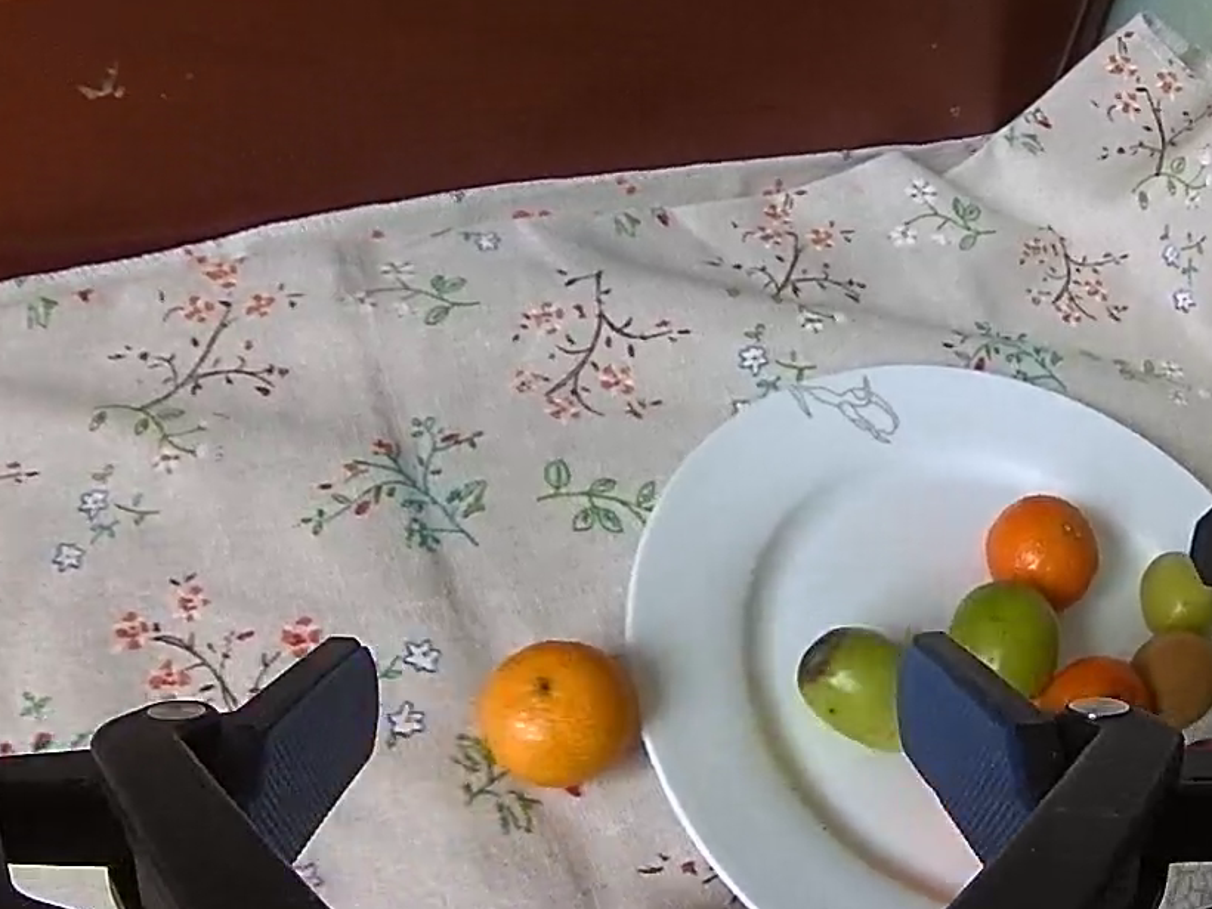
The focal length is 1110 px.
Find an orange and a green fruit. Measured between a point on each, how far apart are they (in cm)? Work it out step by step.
Orange: pixel (552, 713), depth ≈ 23.1 cm
Green fruit: pixel (847, 673), depth ≈ 24.9 cm
Offset across the image ≈ 6.7 cm
Depth offset = 24.9 - 23.1 = 1.8 cm
Straight-line distance = √(offset across the image² + depth offset²) = √(6.7² + 1.8²) = 6.9 cm
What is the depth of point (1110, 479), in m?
0.33
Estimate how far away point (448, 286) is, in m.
0.34
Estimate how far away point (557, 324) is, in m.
0.34
